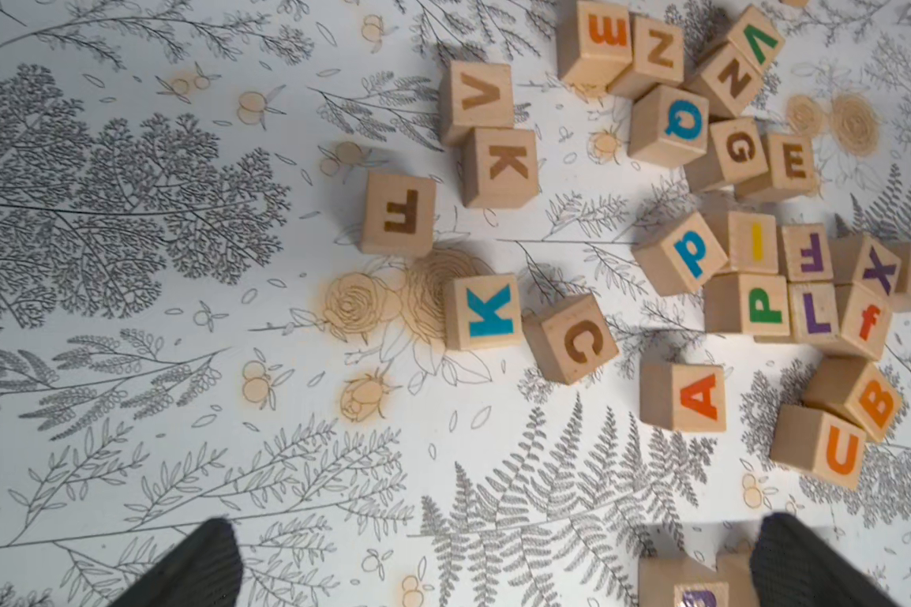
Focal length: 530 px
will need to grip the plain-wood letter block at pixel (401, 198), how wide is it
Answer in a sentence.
The span of the plain-wood letter block at pixel (401, 198) from edge to edge is 0.029 m.
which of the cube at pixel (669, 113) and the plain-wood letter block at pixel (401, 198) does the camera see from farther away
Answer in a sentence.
When the cube at pixel (669, 113) and the plain-wood letter block at pixel (401, 198) are compared by camera distance, the farther is the cube.
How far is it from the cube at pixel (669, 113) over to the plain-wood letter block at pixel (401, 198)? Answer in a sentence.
From the cube at pixel (669, 113) to the plain-wood letter block at pixel (401, 198) it is 0.145 m.
